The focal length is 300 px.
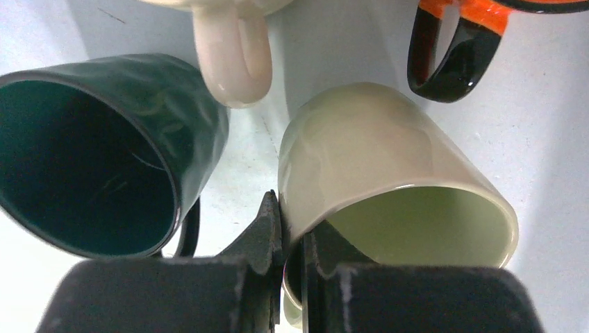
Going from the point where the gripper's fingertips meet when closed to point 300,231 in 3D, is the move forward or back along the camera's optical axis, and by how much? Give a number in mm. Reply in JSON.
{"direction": "back", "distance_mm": 52}

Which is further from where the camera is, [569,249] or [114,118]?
[569,249]

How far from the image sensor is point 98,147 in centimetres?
17.9

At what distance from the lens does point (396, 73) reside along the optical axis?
171 mm

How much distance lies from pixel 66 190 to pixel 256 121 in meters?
0.110

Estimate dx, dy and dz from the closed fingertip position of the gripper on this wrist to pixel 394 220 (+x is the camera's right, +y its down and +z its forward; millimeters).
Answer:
(54, 12, 11)

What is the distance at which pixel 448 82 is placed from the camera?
10.3 cm

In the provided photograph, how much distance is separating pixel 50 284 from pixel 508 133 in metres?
0.406

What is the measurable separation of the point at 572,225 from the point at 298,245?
0.750ft

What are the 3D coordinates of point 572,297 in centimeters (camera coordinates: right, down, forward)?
(22.0, 10.5, 23.8)

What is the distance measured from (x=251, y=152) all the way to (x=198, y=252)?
4.22 inches

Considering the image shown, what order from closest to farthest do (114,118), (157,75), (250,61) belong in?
(250,61) < (157,75) < (114,118)

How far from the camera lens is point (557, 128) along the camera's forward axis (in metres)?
0.178

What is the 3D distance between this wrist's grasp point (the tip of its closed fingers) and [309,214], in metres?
0.050

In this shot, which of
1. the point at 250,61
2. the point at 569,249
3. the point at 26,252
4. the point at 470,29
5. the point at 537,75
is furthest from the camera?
the point at 26,252

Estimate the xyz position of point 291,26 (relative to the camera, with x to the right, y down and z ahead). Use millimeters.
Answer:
(-3, -78, 165)

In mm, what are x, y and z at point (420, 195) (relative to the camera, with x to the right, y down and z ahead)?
(66, 16, 160)

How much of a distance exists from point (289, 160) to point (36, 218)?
0.122 metres

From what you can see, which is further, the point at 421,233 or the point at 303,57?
the point at 303,57

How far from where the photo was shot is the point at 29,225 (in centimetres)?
13.6

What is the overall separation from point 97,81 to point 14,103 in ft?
0.139

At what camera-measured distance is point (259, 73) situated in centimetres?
12.6

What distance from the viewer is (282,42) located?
169 mm

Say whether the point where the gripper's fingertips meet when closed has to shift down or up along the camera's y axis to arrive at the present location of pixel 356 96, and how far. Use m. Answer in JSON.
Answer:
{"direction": "up", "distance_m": 0.051}

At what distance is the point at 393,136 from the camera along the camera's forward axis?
0.378 ft

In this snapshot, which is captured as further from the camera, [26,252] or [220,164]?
[26,252]

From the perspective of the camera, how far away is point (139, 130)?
0.107 meters
